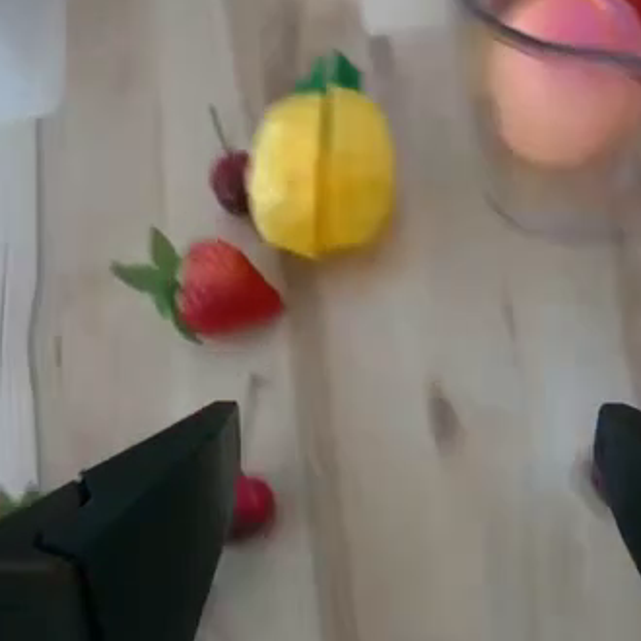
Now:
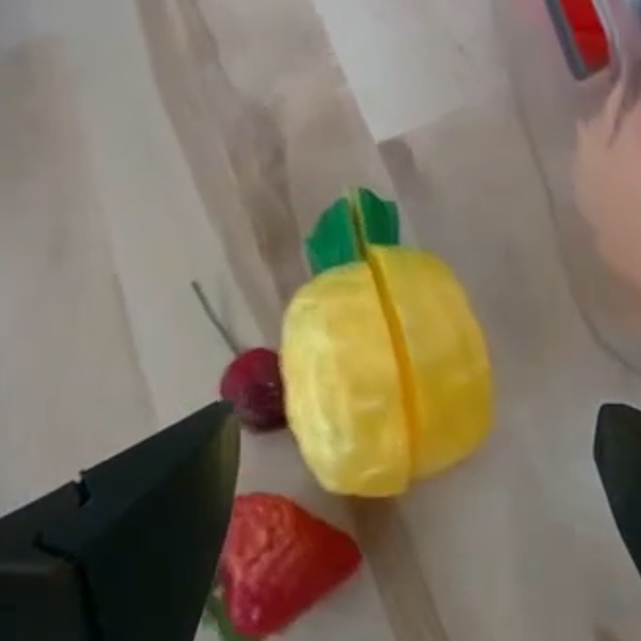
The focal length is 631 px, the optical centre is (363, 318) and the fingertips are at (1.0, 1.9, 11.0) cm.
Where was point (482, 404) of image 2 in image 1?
[380, 197]
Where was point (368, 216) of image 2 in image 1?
[335, 68]
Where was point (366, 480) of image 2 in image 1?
[286, 229]
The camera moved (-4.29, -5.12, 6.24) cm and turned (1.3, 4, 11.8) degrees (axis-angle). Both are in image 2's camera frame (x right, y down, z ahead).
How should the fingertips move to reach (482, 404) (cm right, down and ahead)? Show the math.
Same point in image 1: (380, 197)
Lens distortion: small
Corrected for the turn = (380, 197) rotated by (-1.3, -4, -11.8) degrees = (313, 215)
Disparity in y = 215 - 404 = -189 px
Pixels from centre = 215 - 318 = -103 px
Depth = (focal length * move down - pixels from centre * move ahead) / disparity = (631 * (-5.12) - (-103) * 6.24) / (-189) = (-3230.72 - (-642.72)) / (-189) = -2588 / (-189) = 13.7 cm
Right of the camera = (x - centre x) * depth / focal length = (482 - 363) * 13.7 / 631 = 2.6 cm
Down from the camera = (y - centre y) * depth / focal length = (404 - 318) * 13.7 / 631 = 1.9 cm
Offset = (right, down, depth) - fingertips = (2.6, 1.9, 13.7) - (1.0, 1.9, 11.0) = (1.6, 0.0, 2.7) cm
Between the fingers? no
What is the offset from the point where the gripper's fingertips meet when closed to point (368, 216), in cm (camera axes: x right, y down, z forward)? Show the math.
Same point in image 1: (335, 68)
Lens distortion: small
Corrected for the turn = (335, 68) rotated by (-1.3, -4, -11.8) degrees = (242, 98)
Disparity in x = 242 - 368 = -126 px
Pixels from centre = 242 - 363 = -121 px
Depth = (focal length * move right - pixels from centre * move ahead) / disparity = (631 * (-4.29) - (-121) * 6.24) / (-126) = (-2706.99 - (-755.04)) / (-126) = -1951.95 / (-126) = 15.5 cm
Right of the camera = (x - centre x) * depth / focal length = (368 - 363) * 15.5 / 631 = 0.1 cm
Down from the camera = (y - centre y) * depth / focal length = (216 - 318) * 15.5 / 631 = -2.5 cm
Offset = (right, down, depth) - fingertips = (0.1, -2.5, 15.5) - (1.0, 1.9, 11.0) = (-0.9, -4.4, 4.5) cm
Between the fingers? no
